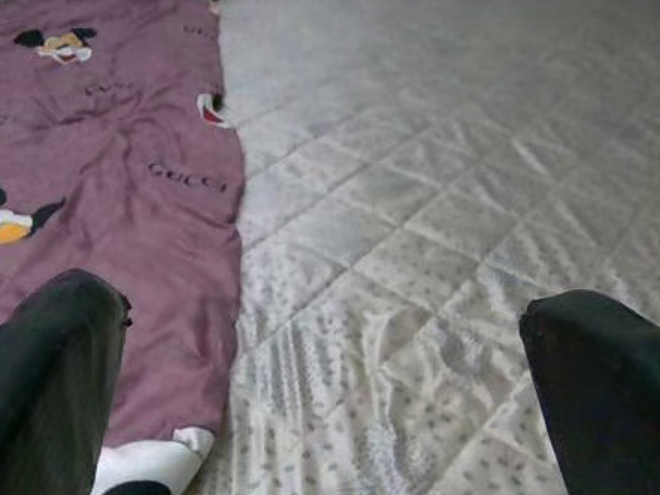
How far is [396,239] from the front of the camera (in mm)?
660

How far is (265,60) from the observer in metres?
1.004

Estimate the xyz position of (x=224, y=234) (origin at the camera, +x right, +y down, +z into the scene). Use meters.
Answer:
(-0.110, -0.013, 0.627)

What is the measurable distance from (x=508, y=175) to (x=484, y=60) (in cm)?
36.6

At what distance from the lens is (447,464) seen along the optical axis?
0.452 m

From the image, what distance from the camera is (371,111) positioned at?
2.908 ft

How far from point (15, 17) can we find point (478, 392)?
953 millimetres

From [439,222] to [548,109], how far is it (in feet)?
1.176

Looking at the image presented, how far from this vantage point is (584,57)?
109.7 cm

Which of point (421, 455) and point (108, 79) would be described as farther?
point (108, 79)

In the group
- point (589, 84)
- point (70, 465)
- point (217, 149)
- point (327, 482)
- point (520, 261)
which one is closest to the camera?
point (70, 465)

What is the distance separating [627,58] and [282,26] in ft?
1.985

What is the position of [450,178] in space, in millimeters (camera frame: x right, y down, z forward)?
(146, -84, 761)

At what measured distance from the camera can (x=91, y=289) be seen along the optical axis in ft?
0.283

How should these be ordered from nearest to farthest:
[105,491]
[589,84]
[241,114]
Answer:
[105,491], [241,114], [589,84]

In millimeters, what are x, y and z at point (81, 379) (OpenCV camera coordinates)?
(-33, 17, 76)

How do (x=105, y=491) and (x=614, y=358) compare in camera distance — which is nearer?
(x=614, y=358)

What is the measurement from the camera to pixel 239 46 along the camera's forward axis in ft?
3.417

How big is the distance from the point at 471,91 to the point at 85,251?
2.102ft

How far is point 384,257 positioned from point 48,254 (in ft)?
1.113

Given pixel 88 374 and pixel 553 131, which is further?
pixel 553 131

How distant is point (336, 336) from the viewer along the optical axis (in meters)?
0.545

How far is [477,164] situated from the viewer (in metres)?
0.790
